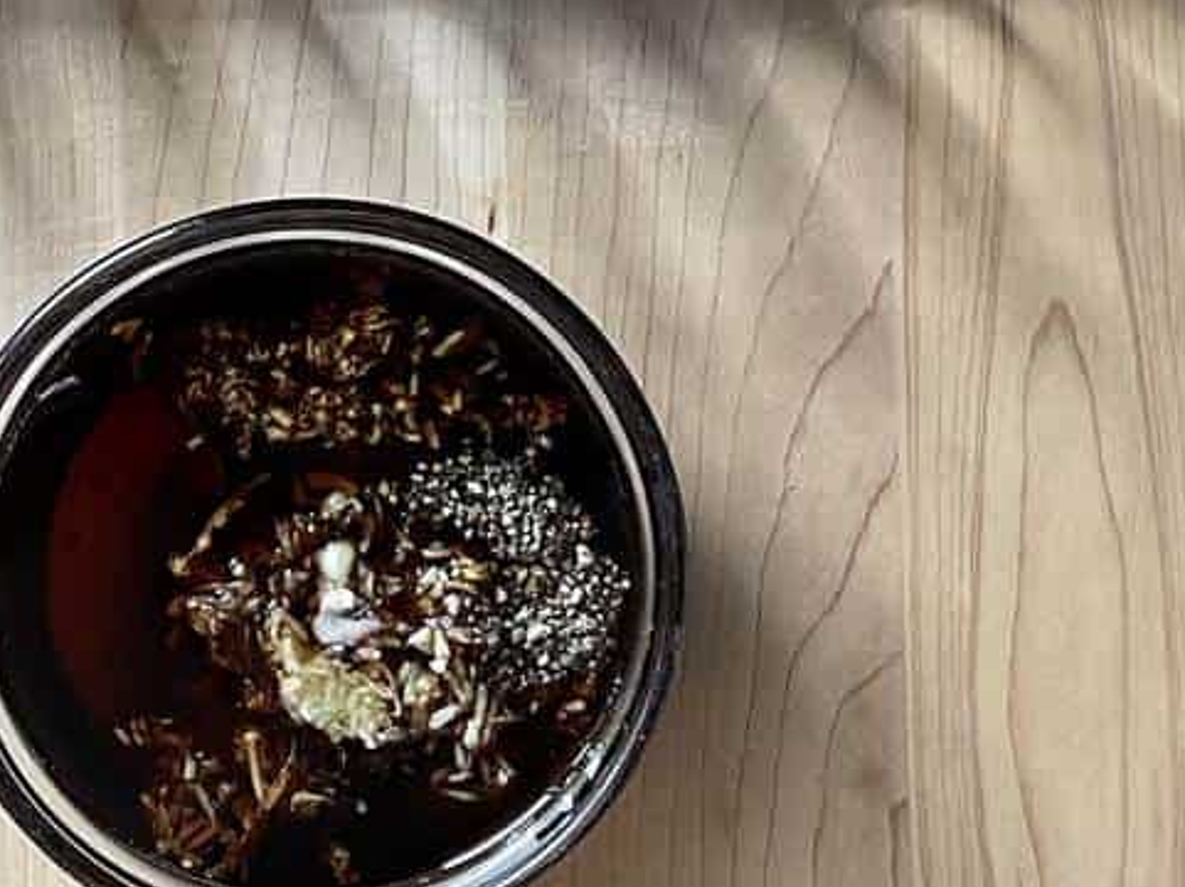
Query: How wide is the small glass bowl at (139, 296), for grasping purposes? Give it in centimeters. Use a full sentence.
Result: The small glass bowl at (139, 296) has a width of 9.7 cm.
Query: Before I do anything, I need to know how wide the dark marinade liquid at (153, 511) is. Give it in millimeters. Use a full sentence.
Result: Width-wise, the dark marinade liquid at (153, 511) comes in at 83 mm.
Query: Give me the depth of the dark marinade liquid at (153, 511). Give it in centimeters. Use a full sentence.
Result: The dark marinade liquid at (153, 511) is at a depth of 59.0 cm.
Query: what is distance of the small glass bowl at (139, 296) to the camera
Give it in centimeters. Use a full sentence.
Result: The small glass bowl at (139, 296) is at a depth of 57.8 cm.
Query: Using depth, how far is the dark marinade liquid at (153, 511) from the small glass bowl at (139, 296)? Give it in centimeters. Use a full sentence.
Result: The 3D distance between the dark marinade liquid at (153, 511) and the small glass bowl at (139, 296) comes to 3.1 cm.
